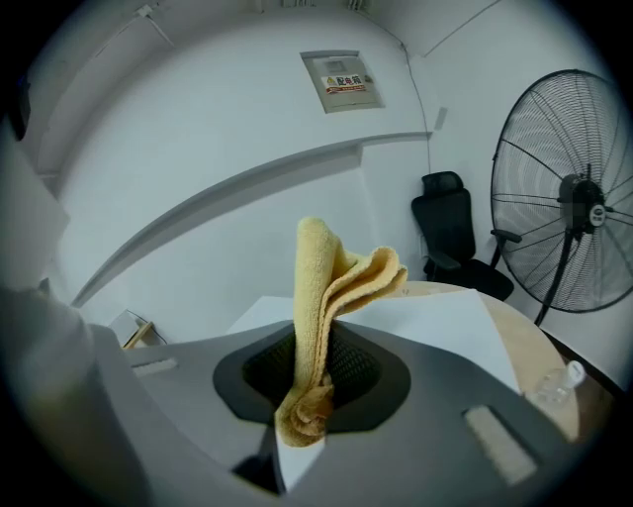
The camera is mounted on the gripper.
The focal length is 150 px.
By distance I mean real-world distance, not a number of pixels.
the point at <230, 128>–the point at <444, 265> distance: 1.377 m.
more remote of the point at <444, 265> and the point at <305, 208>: The point at <305, 208>.
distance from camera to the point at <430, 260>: 0.949 m.
